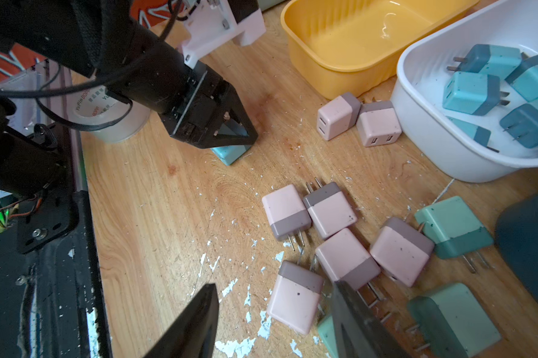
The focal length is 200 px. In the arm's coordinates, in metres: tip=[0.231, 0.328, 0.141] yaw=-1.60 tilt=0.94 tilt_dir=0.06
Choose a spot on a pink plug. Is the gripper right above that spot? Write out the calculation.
Pink plug: pixel (294, 305)
Going straight down, the gripper lands at: (287, 291)
Offset right in the picture ≈ 0.006 m
Offset up in the picture ≈ -0.010 m
Picture right, in the arm's axes = (cos(yaw), sin(yaw)) = (cos(-1.60), sin(-1.60)) = (-0.029, -1.000)
Picture up, in the arm's axes = (-sin(yaw), cos(yaw)) = (1.000, -0.029)
Move = offset right * picture right + offset up * picture up = 0.006 * (-0.029, -1.000) + (-0.010) * (1.000, -0.029) = (-0.010, -0.006) m
Goal = tip + move = (0.231, 0.328) + (-0.010, -0.006) = (0.221, 0.322) m
Distance to move = sqrt((-0.010)^2 + (-0.006)^2) = 0.012 m
Lined up (within 0.02 m)? 0.012 < 0.02, so yes
